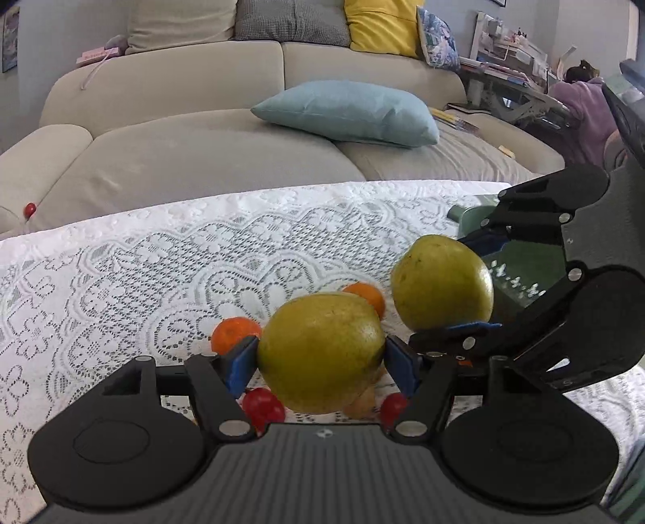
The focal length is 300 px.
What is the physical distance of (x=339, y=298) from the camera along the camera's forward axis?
136 millimetres

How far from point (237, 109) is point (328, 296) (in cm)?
96.5

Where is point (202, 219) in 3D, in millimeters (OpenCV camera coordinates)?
(-165, -67, 380)

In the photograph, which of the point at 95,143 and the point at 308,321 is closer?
the point at 308,321

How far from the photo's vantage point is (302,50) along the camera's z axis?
0.96 m

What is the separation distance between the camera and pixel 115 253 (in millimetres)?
309

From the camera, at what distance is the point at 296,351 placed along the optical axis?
0.396ft

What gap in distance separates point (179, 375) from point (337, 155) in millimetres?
627

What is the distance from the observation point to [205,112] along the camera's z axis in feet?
2.70

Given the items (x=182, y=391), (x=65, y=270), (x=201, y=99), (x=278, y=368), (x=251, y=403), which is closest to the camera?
(x=182, y=391)

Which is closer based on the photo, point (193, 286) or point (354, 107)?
point (193, 286)

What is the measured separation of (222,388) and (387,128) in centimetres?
69.1

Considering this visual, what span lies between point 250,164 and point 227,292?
0.33 metres

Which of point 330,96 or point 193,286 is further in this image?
point 330,96

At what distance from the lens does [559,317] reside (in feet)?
0.35

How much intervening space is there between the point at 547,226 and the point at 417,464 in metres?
0.15

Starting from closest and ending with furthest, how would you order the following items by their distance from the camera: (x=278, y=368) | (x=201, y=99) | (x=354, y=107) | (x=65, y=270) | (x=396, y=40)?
(x=278, y=368), (x=65, y=270), (x=354, y=107), (x=201, y=99), (x=396, y=40)

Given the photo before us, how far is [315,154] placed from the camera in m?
0.60

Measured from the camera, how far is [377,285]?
12.55 inches

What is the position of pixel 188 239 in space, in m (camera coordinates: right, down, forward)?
(-0.168, -0.038, 0.346)

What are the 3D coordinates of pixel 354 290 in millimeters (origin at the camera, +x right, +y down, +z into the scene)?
(26, 18, 258)

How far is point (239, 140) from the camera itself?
1.968ft

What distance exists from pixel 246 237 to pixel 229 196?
0.380 ft
